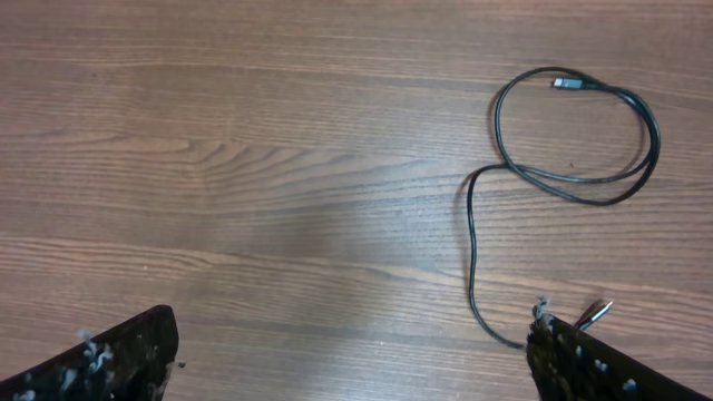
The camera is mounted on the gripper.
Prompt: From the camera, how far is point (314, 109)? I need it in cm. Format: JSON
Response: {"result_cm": 41.2}

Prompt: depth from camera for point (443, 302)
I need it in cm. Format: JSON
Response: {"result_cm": 39.5}

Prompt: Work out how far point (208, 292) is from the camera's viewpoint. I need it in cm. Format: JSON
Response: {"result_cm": 39.9}

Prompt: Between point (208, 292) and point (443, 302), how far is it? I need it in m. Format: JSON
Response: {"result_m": 0.259}

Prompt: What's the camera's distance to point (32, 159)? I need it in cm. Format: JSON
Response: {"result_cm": 41.1}

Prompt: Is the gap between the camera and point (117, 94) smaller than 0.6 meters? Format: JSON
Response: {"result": true}

